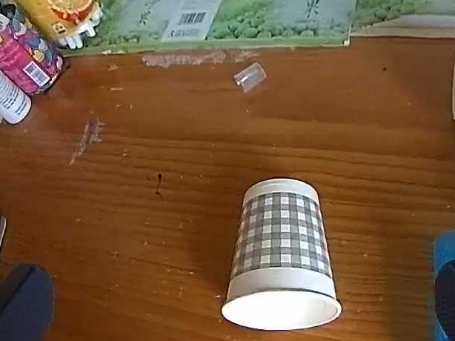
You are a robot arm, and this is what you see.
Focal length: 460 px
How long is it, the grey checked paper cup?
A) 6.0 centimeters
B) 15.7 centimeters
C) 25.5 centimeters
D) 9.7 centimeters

D

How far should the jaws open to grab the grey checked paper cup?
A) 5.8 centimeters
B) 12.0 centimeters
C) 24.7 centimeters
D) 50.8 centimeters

A

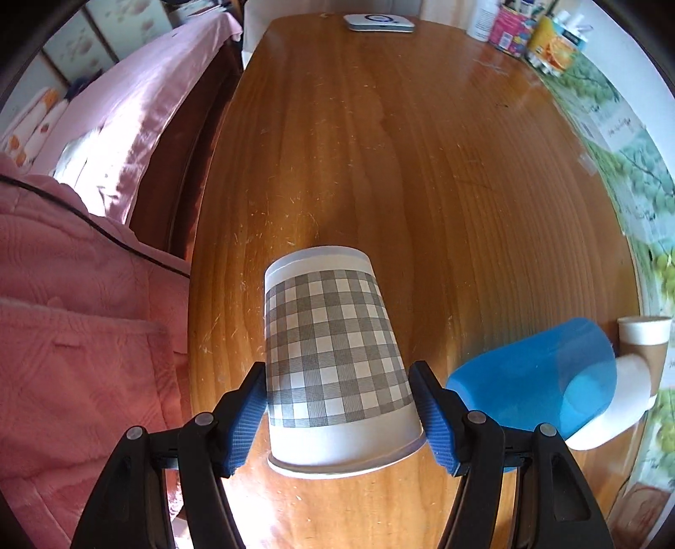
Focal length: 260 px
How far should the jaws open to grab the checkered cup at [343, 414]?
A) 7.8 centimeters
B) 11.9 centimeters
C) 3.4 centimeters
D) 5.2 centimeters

D

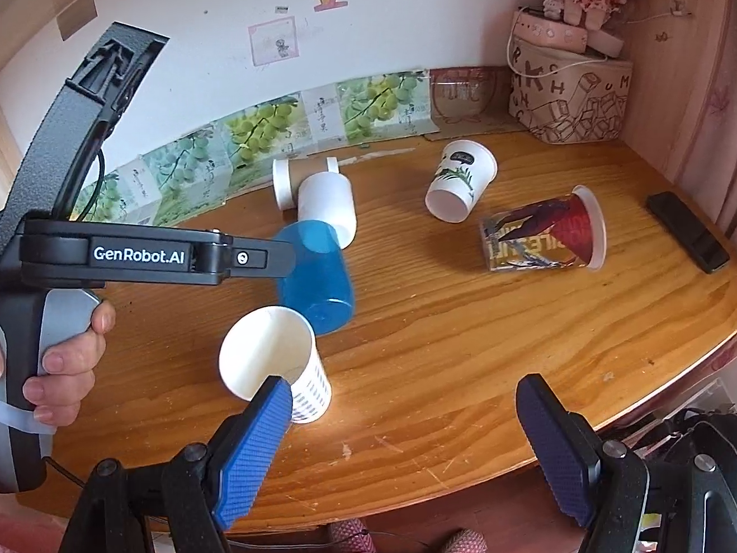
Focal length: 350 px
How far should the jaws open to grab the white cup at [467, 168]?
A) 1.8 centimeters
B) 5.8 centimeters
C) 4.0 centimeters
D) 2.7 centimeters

B

